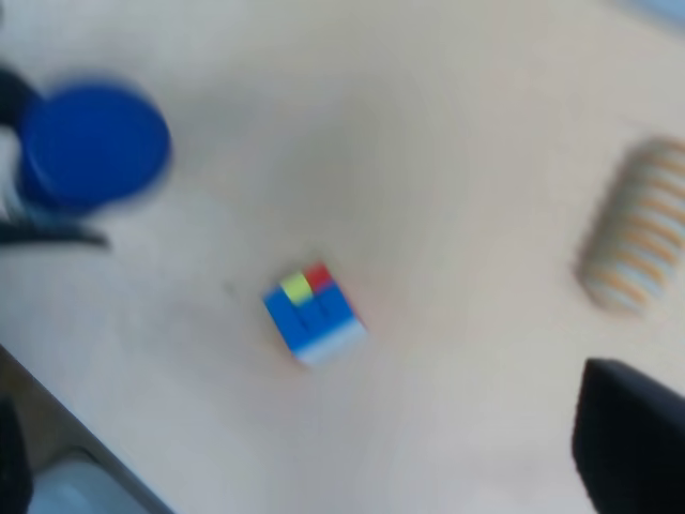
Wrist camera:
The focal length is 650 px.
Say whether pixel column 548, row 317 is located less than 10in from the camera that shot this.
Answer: No
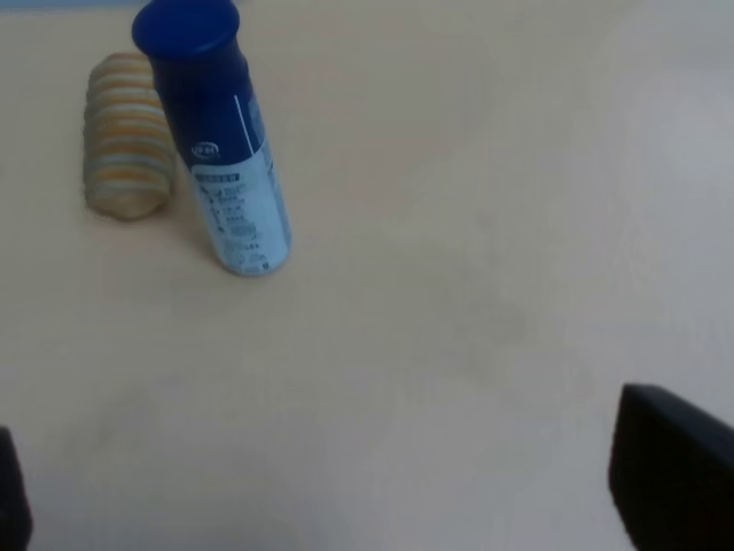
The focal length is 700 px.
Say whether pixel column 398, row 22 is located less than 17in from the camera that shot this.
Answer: No
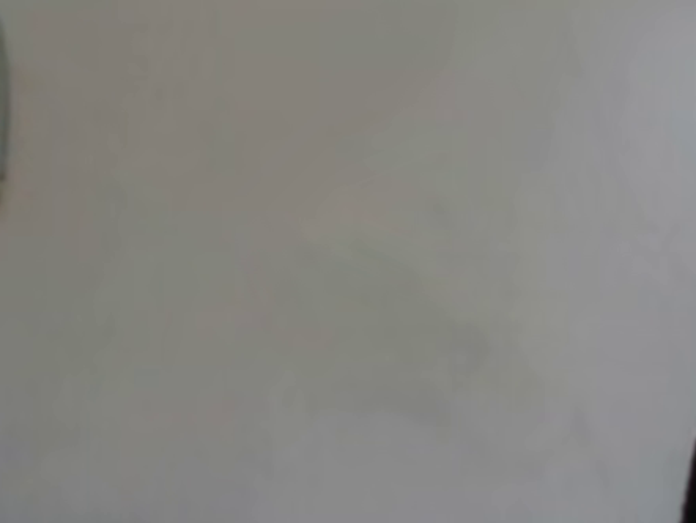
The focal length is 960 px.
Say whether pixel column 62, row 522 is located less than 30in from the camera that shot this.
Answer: Yes
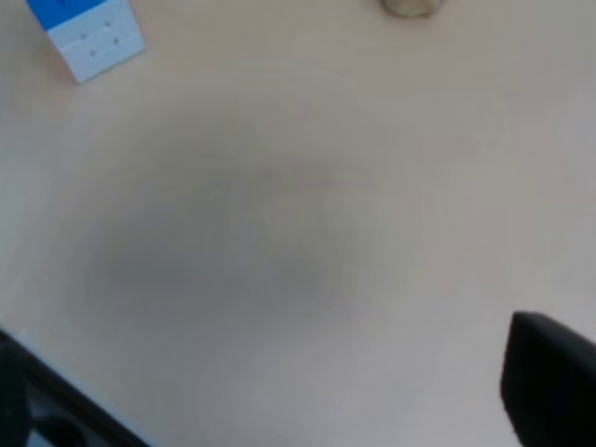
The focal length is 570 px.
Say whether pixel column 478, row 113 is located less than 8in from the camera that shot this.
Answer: No
